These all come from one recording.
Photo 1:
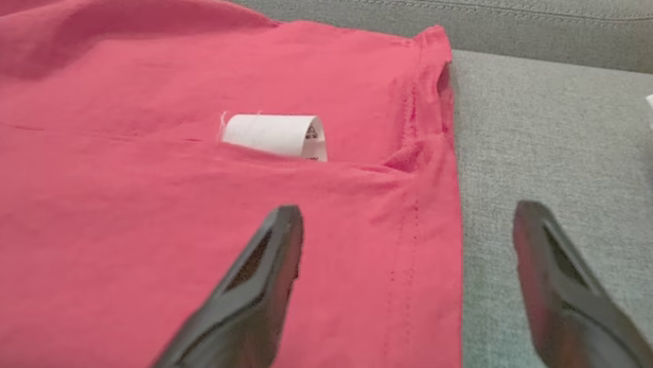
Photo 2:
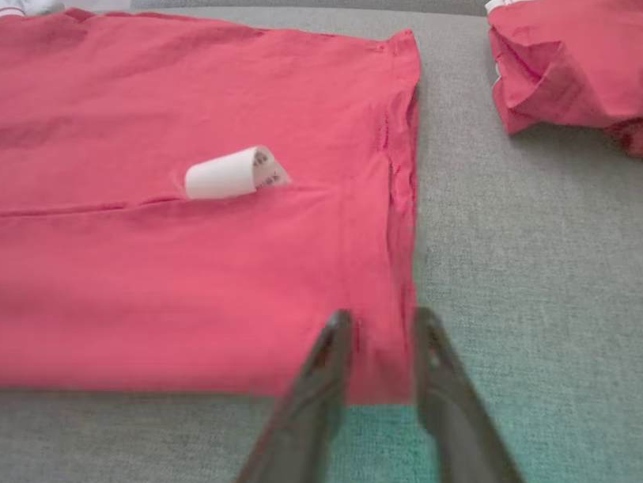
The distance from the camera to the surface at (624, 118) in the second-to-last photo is 8.8 in.
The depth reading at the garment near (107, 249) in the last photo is 5.9 in.
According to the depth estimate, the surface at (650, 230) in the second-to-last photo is 6.4 in from the camera.
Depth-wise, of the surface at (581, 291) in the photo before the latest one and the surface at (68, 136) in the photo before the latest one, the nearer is the surface at (581, 291) in the photo before the latest one.
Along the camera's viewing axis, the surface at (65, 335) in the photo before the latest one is 4.9 in out.
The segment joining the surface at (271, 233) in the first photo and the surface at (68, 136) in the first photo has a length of 4.3 in.
